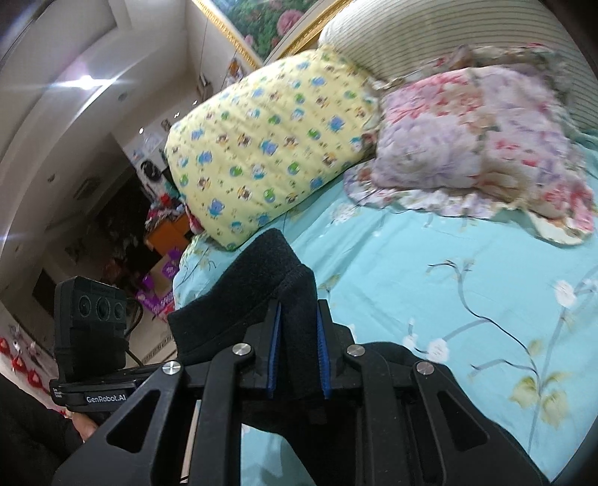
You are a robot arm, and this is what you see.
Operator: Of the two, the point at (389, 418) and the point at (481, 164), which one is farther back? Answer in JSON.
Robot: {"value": "point at (481, 164)"}
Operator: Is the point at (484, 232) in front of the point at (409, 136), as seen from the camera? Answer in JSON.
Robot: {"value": true}
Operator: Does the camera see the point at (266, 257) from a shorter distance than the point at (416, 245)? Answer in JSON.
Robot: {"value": true}
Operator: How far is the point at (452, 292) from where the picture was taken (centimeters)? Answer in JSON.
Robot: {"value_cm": 21.7}
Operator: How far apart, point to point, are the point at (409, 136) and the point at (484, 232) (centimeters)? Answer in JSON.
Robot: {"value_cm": 20.2}
